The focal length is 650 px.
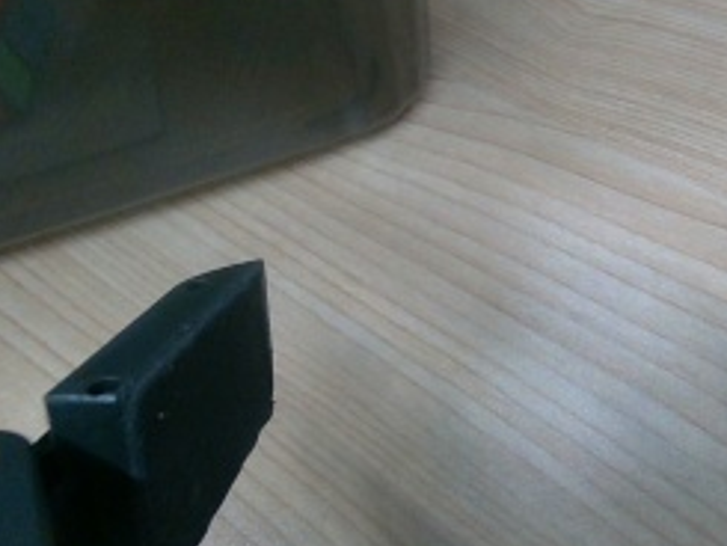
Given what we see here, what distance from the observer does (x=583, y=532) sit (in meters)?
0.107

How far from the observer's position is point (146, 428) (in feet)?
0.217

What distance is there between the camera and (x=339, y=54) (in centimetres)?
19.5

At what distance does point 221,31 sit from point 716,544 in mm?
194

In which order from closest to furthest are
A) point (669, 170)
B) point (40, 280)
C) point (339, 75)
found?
point (669, 170) < point (40, 280) < point (339, 75)

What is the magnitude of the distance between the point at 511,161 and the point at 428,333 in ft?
0.173

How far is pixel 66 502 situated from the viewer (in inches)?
2.62

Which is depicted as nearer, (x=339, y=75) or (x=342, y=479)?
(x=342, y=479)

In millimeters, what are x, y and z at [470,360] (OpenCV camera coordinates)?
(22, 18, 130)

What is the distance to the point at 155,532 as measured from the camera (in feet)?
0.223

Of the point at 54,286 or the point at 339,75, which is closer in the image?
the point at 54,286

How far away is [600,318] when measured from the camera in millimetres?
129

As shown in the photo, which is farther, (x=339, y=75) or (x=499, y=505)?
(x=339, y=75)

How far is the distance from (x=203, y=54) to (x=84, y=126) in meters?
0.040

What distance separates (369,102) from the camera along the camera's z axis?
17.9 cm

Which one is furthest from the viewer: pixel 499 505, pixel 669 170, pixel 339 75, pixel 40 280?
pixel 339 75

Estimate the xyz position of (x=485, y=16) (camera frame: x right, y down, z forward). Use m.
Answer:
(0.038, -0.080, 0.197)

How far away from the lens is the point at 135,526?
0.221ft

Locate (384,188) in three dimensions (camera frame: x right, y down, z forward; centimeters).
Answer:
(0.6, -2.1, 16.3)

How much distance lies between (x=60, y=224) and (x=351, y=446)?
3.99 inches

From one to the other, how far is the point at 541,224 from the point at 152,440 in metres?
0.104

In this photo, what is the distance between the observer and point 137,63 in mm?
208
